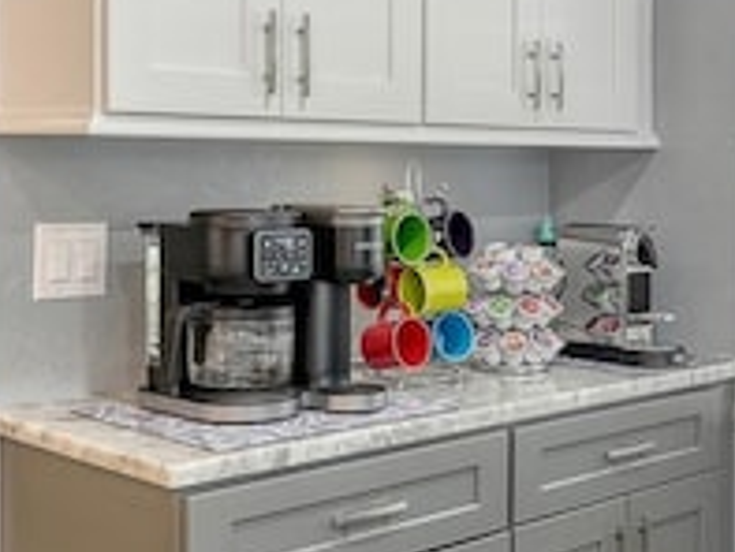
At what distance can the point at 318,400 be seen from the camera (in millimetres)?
2218

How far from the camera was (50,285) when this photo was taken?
7.73ft

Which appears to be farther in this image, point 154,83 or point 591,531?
point 591,531

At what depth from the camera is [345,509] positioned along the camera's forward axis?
6.81ft

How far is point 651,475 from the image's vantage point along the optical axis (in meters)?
2.59

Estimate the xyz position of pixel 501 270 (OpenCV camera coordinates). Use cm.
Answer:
(28, -1, 265)

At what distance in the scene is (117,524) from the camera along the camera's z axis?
79.4 inches

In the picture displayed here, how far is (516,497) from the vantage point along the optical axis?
2.33m

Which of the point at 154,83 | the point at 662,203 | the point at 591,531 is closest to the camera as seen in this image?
the point at 154,83

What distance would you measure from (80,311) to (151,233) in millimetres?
233

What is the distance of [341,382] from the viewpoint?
7.37 ft

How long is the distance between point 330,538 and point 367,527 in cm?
7

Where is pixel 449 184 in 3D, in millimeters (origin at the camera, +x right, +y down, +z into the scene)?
(189, -206, 2919)

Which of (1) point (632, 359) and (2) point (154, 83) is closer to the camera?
(2) point (154, 83)

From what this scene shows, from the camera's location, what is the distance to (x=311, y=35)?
2273mm

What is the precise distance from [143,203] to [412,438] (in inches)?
27.8

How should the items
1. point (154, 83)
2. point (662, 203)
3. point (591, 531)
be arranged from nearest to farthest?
point (154, 83) < point (591, 531) < point (662, 203)

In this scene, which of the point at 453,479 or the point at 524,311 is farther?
the point at 524,311

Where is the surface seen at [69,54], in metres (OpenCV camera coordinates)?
(-0.46, -0.35, 2.09)

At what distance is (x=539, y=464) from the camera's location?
2364 mm

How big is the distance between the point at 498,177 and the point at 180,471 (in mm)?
1365

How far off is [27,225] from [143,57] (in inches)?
17.1

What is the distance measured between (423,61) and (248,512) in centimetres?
94
